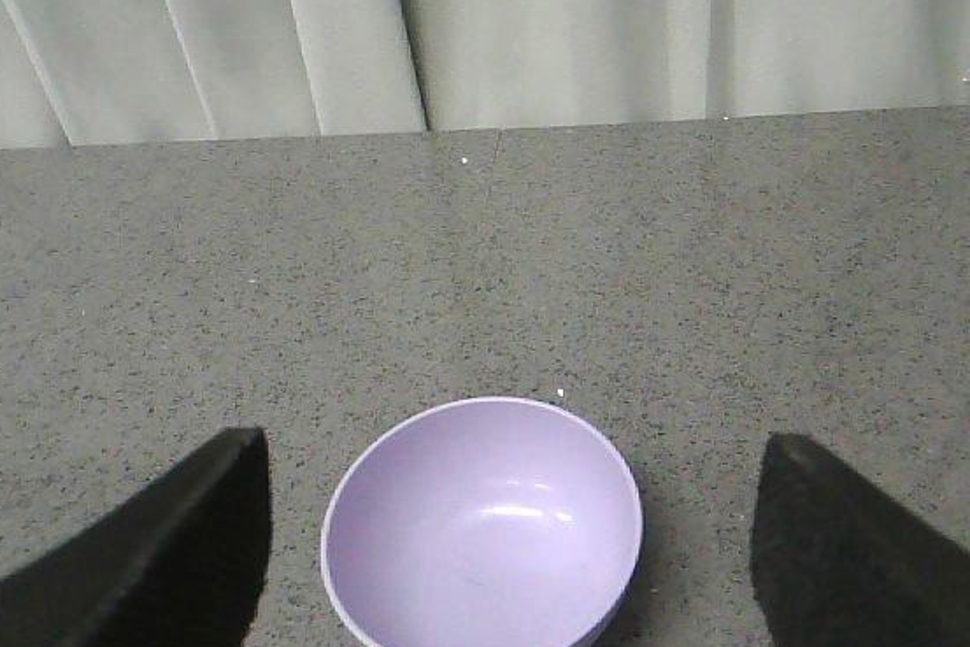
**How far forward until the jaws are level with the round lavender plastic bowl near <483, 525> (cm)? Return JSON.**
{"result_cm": 24.0}

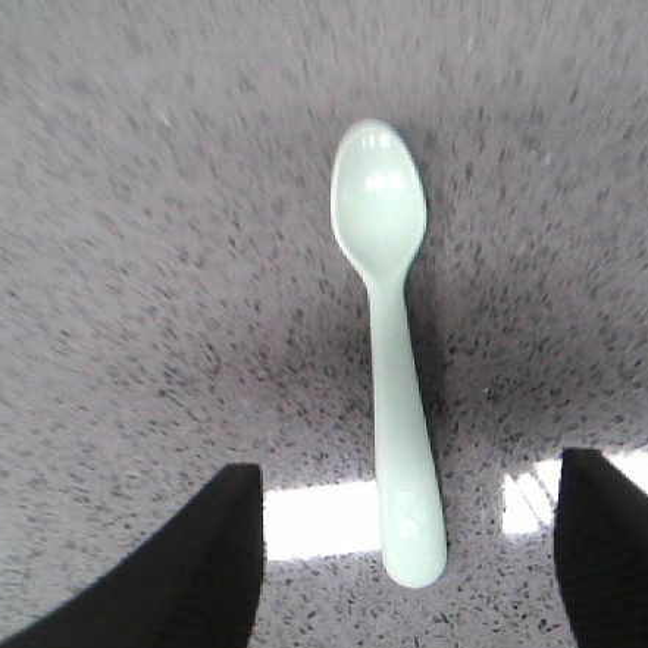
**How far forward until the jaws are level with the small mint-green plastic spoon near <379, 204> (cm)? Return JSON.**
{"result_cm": 14.9}

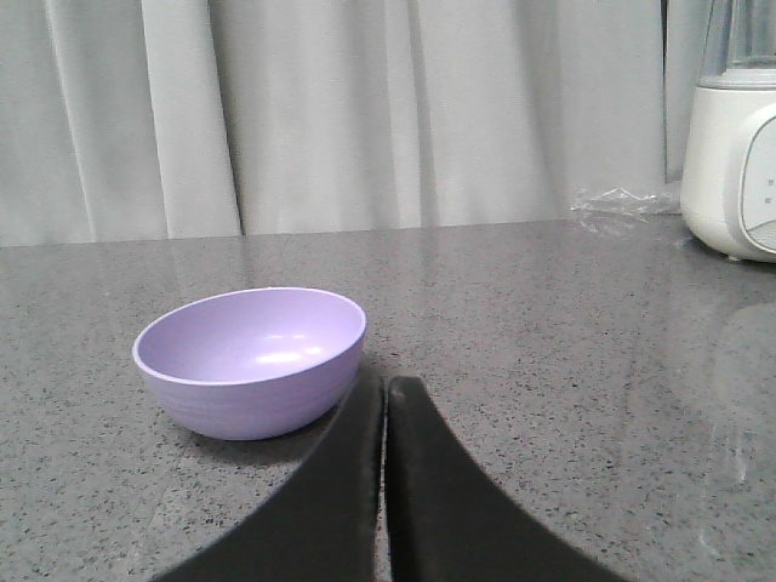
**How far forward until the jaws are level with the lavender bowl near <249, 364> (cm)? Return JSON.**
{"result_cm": 25.2}

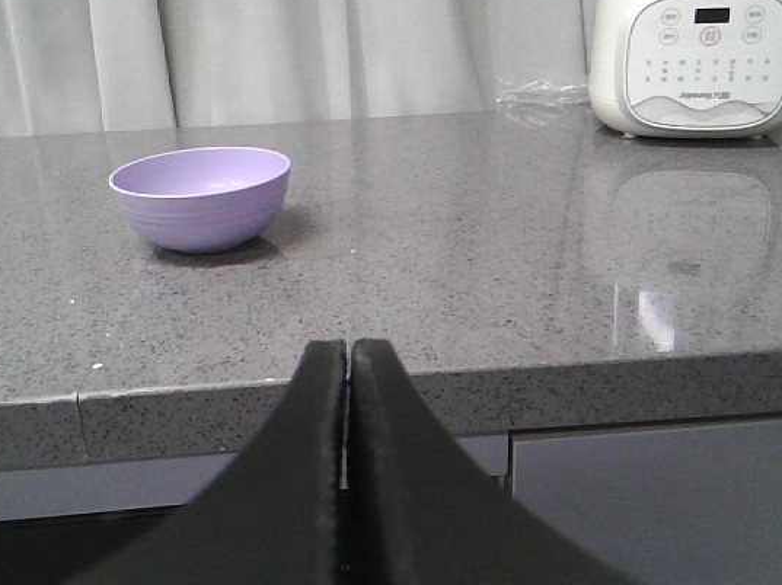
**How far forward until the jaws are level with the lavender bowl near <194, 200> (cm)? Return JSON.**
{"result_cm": 35.1}

